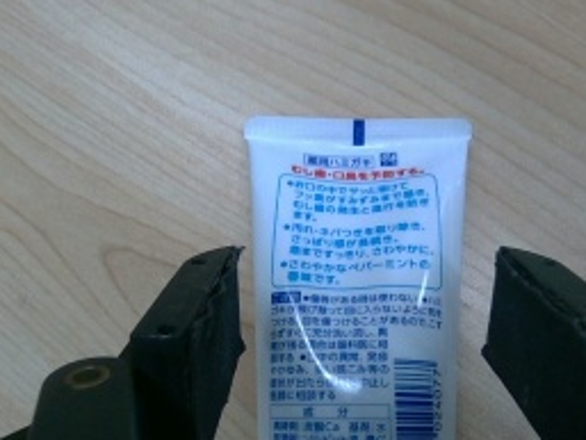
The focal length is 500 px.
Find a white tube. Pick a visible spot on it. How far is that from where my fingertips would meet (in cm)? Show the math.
Where the fingertips would meet: at (362, 279), depth ≈ 11.2 cm
White tube: at (356, 320), depth ≈ 11.2 cm
Forward = object depth - fingertip depth = 11.2 - 11.2 = 0.0 cm
Right of the fingertips ≈ -0.1 cm
Down from the fingertips ≈ 0.9 cm
Straight-line distance = √(forward² + right² + down²) = √(0.0² + (-0.1)² + 0.9²) = 0.9 cm
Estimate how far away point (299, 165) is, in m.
0.133
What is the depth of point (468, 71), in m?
0.143
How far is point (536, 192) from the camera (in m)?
0.138
